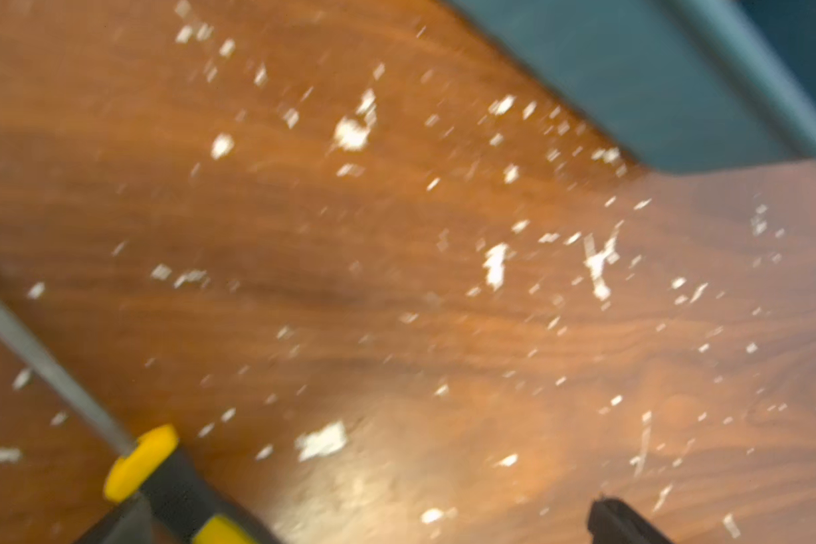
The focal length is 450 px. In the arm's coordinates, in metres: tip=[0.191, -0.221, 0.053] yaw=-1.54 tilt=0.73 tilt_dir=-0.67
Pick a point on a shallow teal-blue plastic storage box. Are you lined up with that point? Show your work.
Shallow teal-blue plastic storage box: pixel (715, 80)
Going straight down, the gripper lands at: (301, 455)
Gap right in the picture ~ 0.102 m
Gap up in the picture ~ 0.100 m
Picture right, in the arm's axes = (cos(yaw), sin(yaw)) = (cos(-1.54), sin(-1.54)) = (0.031, -1.000)
Picture up, in the arm's axes = (-sin(yaw), cos(yaw)) = (1.000, 0.031)
Move = gap right * picture right + gap up * picture up = 0.102 * (0.031, -1.000) + 0.100 * (1.000, 0.031) = (0.103, -0.099) m
New position = tip + move = (0.191, -0.221) + (0.103, -0.099) = (0.294, -0.320) m
Length of the move = sqrt(0.103**2 + (-0.099)**2) = 0.143 m
Lined up (within 0.02 m)? 0.143 >= 0.02, so no
